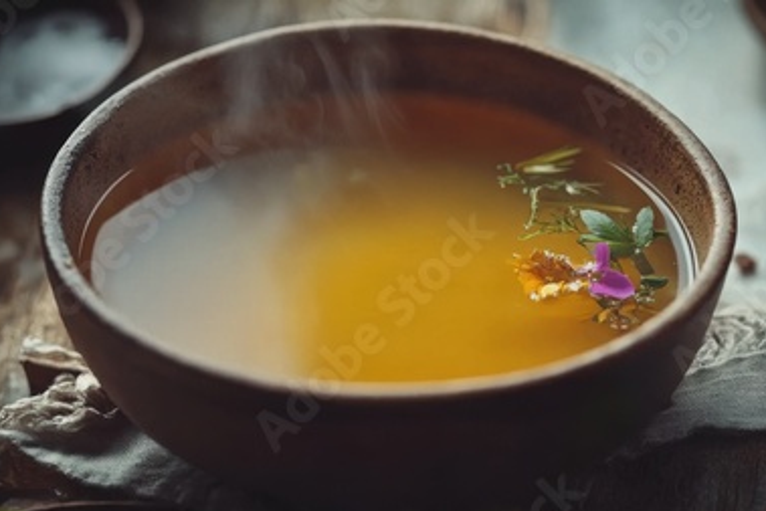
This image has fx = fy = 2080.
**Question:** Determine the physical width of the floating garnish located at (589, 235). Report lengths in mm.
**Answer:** 35 mm

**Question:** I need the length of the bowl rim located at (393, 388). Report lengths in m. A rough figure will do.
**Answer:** 0.15 m

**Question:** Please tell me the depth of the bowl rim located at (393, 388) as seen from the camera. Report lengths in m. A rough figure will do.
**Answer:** 0.42 m

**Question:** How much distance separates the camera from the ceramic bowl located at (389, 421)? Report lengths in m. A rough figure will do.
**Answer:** 0.42 m

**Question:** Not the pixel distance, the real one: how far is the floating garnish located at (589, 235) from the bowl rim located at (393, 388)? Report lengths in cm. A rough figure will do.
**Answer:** 10 cm

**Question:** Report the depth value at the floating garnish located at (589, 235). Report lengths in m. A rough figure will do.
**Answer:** 0.50 m

